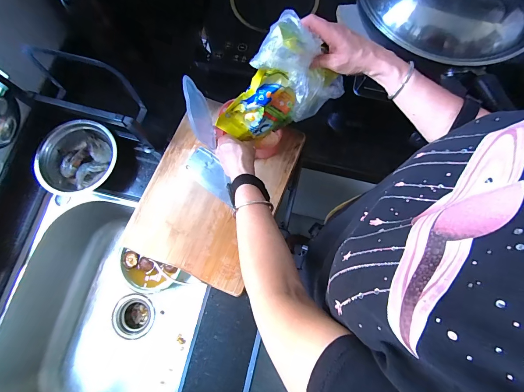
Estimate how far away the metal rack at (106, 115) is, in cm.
56.9
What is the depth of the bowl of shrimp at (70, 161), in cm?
60.1
